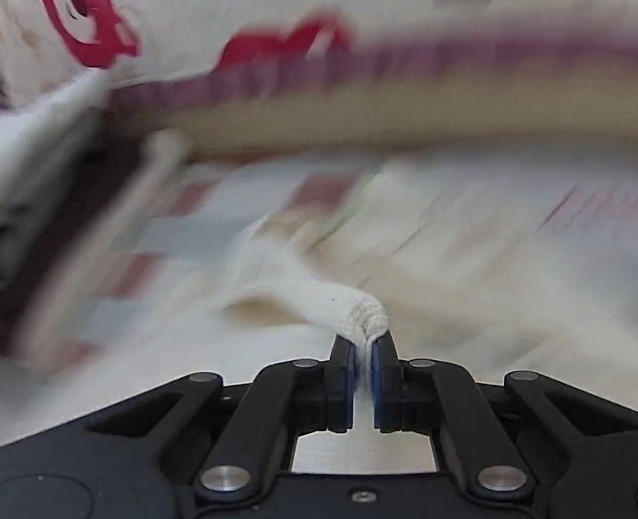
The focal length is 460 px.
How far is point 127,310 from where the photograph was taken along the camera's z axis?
50.7 cm

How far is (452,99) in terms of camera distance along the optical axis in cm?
44.3

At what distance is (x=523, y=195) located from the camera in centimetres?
37.5

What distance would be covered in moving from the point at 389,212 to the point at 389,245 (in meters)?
0.05

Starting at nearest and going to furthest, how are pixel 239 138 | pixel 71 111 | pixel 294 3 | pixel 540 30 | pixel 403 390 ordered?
pixel 403 390, pixel 540 30, pixel 294 3, pixel 71 111, pixel 239 138

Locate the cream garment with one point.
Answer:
(352, 311)

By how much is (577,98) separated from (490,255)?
0.615 ft

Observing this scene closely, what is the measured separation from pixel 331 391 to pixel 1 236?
1.662 feet

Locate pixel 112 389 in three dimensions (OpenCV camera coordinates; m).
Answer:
(-0.212, 0.132, 0.432)

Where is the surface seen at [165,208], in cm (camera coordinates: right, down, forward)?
(-21.6, -6.9, 62.8)

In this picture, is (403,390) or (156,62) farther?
(156,62)

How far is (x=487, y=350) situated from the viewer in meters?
0.30

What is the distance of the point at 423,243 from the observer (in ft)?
1.25

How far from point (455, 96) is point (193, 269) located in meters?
0.33

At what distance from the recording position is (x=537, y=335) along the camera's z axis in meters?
0.29

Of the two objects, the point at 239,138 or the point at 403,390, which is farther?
the point at 239,138

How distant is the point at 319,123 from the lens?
0.55 m

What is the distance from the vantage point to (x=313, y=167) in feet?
1.83
